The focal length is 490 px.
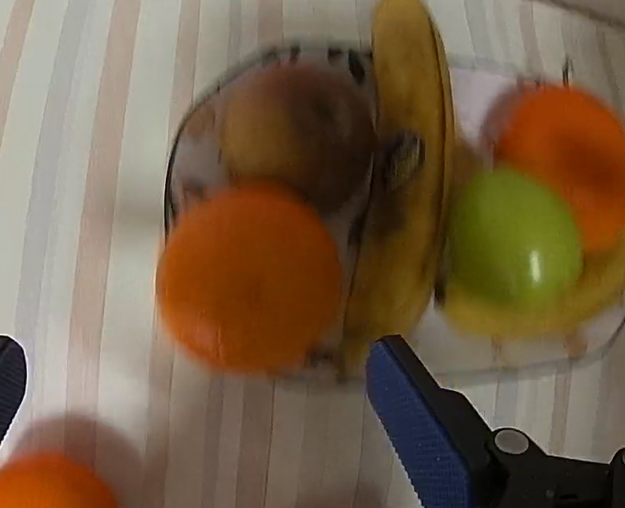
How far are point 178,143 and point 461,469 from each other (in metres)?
0.170

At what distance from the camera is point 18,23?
21.5cm

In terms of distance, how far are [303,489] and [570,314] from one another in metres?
0.152

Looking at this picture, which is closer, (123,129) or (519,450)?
(519,450)

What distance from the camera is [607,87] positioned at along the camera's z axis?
11.86 inches

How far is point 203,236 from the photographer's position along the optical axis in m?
0.152

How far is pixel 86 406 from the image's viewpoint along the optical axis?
0.200m

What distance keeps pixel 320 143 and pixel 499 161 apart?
3.92 inches

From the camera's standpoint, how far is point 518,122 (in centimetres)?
21.1

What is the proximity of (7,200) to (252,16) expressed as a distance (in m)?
0.163

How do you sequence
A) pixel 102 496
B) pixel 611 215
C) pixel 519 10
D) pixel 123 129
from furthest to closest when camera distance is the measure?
pixel 519 10 → pixel 123 129 → pixel 611 215 → pixel 102 496

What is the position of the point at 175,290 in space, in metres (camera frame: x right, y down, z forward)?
(-0.043, 0.012, 0.150)

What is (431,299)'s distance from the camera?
0.757 feet

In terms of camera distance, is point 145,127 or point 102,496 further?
point 145,127

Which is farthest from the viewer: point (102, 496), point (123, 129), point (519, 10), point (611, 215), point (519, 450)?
point (519, 10)

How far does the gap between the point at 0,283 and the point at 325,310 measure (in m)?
0.153

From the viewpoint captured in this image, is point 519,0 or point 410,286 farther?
point 519,0

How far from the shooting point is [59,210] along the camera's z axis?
0.209m

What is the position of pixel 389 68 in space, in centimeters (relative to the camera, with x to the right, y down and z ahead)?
(3.7, -8.0, 20.6)

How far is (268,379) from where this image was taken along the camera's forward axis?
0.724 ft

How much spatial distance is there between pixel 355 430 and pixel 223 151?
0.469 ft

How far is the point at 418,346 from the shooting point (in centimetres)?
23.6

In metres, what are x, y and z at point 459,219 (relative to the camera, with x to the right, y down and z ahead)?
(0.056, -0.012, 0.180)
